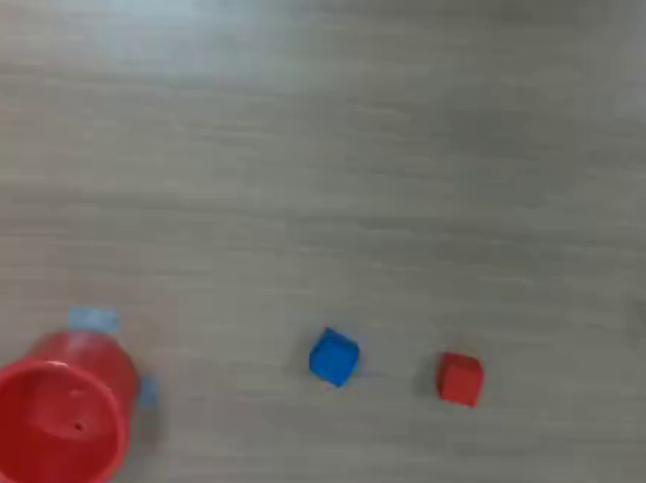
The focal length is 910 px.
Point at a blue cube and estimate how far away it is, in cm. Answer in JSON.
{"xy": [335, 359], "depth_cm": 60.8}
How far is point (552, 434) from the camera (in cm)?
65.9
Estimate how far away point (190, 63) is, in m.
0.586
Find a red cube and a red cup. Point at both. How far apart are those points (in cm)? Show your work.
Red cube: at (461, 378), depth ≈ 61.8 cm
Red cup: at (50, 423), depth ≈ 63.5 cm
Gap in the image plane ≈ 28.3 cm
Depth gap = 63.5 − 61.8 = 1.7 cm
Total distance = √(gap in the image plane² + depth gap²) = √(28.3² + 1.7²) = 28.4 cm
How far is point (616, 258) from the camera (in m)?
0.628
